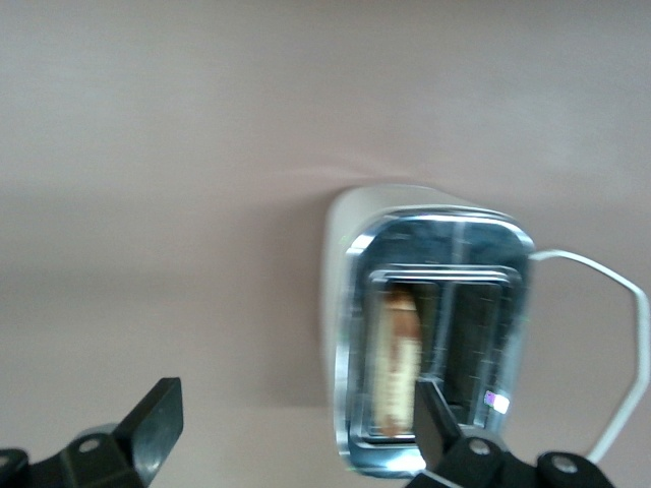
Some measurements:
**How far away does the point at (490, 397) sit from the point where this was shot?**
339 mm

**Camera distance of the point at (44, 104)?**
405 mm

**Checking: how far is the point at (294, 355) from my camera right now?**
506 mm

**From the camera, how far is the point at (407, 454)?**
348 mm

